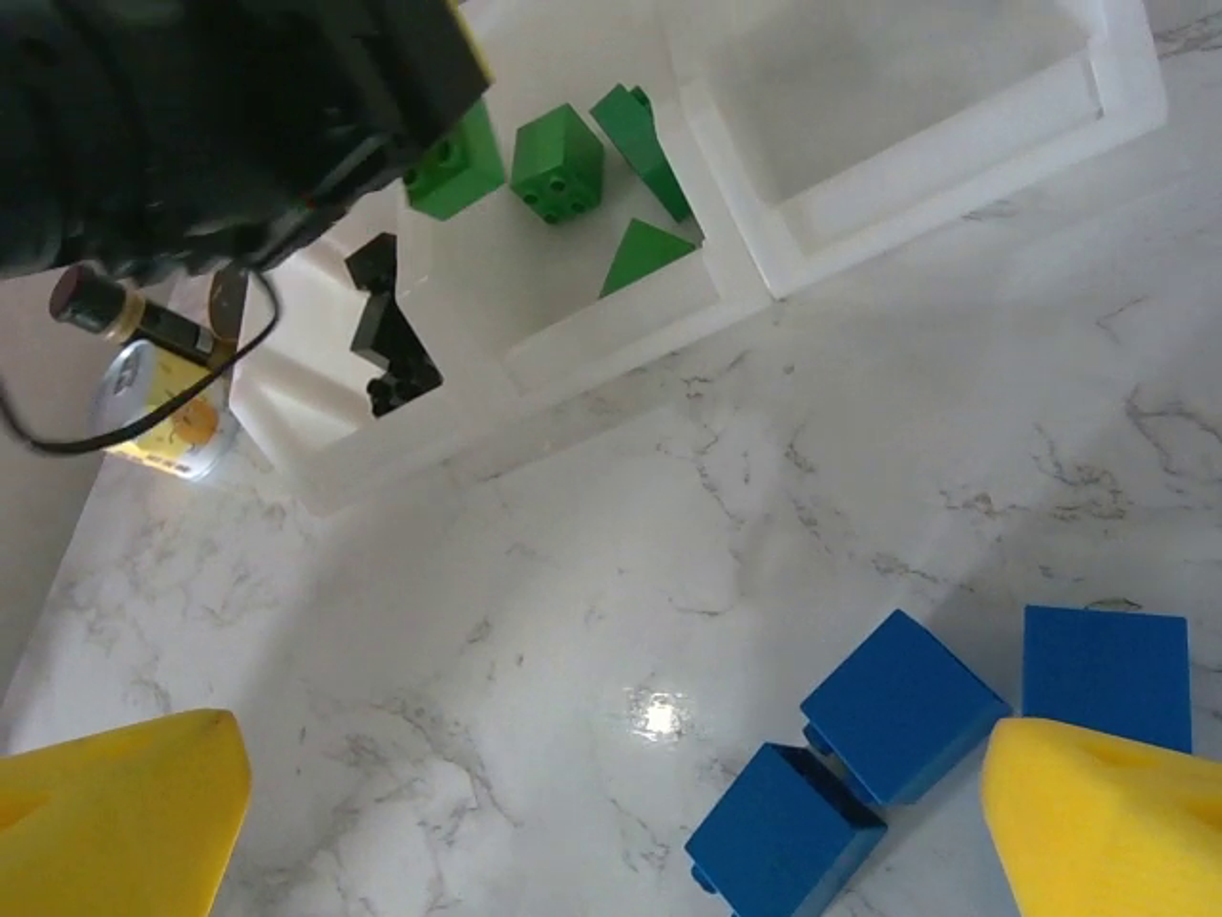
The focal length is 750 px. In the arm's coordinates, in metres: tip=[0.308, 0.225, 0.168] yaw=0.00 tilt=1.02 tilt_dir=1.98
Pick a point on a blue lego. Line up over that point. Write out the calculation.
Blue lego: at (1100, 669)
Where the gripper would land: (891, 799)
Gap right in the picture ≈ 0.051 m
Gap up in the picture ≈ 0.026 m
Picture right, in the arm's axes = (cos(yaw), sin(yaw)) = (cos(0.00), sin(0.00)) = (1.000, 0.000)
Picture up, in the arm's axes = (-sin(yaw), cos(yaw)) = (0.000, 1.000)
Move = gap right * picture right + gap up * picture up = 0.051 * (1.000, 0.000) + 0.026 * (0.000, 1.000) = (0.051, 0.026) m
Target = tip + move = (0.308, 0.225) + (0.051, 0.026) = (0.359, 0.251) m
Length of the move = sqrt(0.051^2 + 0.026^2) = 0.057 m
Lined up before moving (within 0.02 m)? 0.057 >= 0.02, so no
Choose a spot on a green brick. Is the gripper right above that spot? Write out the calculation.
Green brick: at (558, 153)
Where the gripper would land: (891, 799)
Gap right in the picture ≈ -0.100 m
Gap up in the picture ≈ 0.270 m
Picture right, in the arm's axes = (cos(yaw), sin(yaw)) = (cos(0.00), sin(0.00)) = (1.000, 0.000)
Picture up, in the arm's axes = (-sin(yaw), cos(yaw)) = (0.000, 1.000)
Move = gap right * picture right + gap up * picture up = -0.100 * (1.000, 0.000) + 0.270 * (0.000, 1.000) = (-0.100, 0.270) m
Target = tip + move = (0.308, 0.225) + (-0.100, 0.270) = (0.208, 0.495) m
Length of the move = sqrt((-0.100)^2 + 0.270^2) = 0.288 m
Lined up (within 0.02 m)? 0.288 >= 0.02, so no
